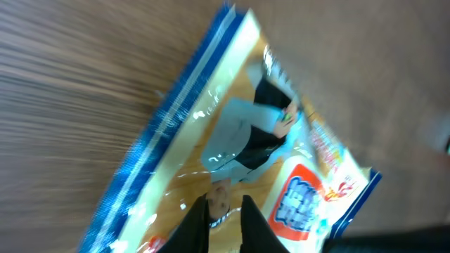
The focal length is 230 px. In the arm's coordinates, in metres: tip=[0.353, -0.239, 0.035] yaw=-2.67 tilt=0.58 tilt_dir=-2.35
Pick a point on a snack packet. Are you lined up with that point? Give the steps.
Snack packet: at (236, 140)
Going straight down, the gripper lands at: (197, 181)
Gap right in the picture ≈ 0.021 m
Gap up in the picture ≈ 0.020 m
Picture right, in the arm's axes = (cos(yaw), sin(yaw)) = (cos(-2.67), sin(-2.67)) = (-0.891, -0.454)
Picture up, in the arm's axes = (-sin(yaw), cos(yaw)) = (0.454, -0.891)
Move = gap right × picture right + gap up × picture up = 0.021 × (-0.891, -0.454) + 0.020 × (0.454, -0.891) = (-0.010, -0.027) m
New position = tip + move = (0.353, -0.239) + (-0.010, -0.027) = (0.343, -0.266) m
Distance to move = √((-0.010)² + (-0.027)²) = 0.029 m
Lined up (within 0.02 m)? 0.029 ≥ 0.02, so no
